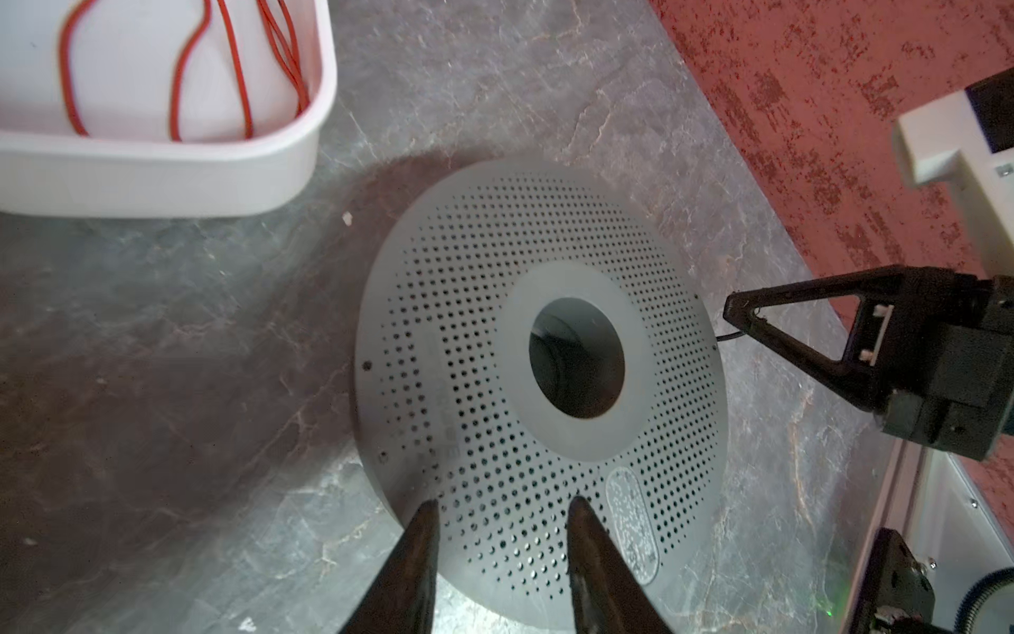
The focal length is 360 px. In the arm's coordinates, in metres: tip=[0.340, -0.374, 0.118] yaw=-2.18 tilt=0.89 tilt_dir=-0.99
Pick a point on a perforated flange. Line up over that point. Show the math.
Perforated flange: pixel (512, 221)
Spot straight below the gripper: (454, 503)
Error right in the image: about 0.024 m
Error up in the image: about 0.114 m
Image right, in the arm's axes = (cos(yaw), sin(yaw)) = (cos(-2.18), sin(-2.18)) = (-0.572, -0.820)
Image up, in the arm's axes = (-sin(yaw), cos(yaw)) = (0.820, -0.572)
Move = error right * image right + error up * image up = 0.024 * (-0.572, -0.820) + 0.114 * (0.820, -0.572) = (0.080, -0.085) m
Target = tip + move = (0.340, -0.374) + (0.080, -0.085) = (0.420, -0.459) m
Length of the move = sqrt(0.080^2 + (-0.085)^2) = 0.117 m
Lined up before the move (within 0.02 m)? 0.117 >= 0.02, so no
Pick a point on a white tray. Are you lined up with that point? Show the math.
White tray: pixel (121, 173)
Spot straight below the gripper: (454, 503)
Error right in the image: about -0.122 m
Error up in the image: about 0.103 m
Image right, in the arm's axes = (cos(yaw), sin(yaw)) = (cos(-2.18), sin(-2.18)) = (-0.572, -0.820)
Image up, in the arm's axes = (-sin(yaw), cos(yaw)) = (0.820, -0.572)
Move = error right * image right + error up * image up = -0.122 * (-0.572, -0.820) + 0.103 * (0.820, -0.572) = (0.154, 0.041) m
Target = tip + move = (0.340, -0.374) + (0.154, 0.041) = (0.494, -0.333) m
Length of the move = sqrt(0.154^2 + 0.041^2) = 0.159 m
Lined up (within 0.02 m)? 0.159 >= 0.02, so no
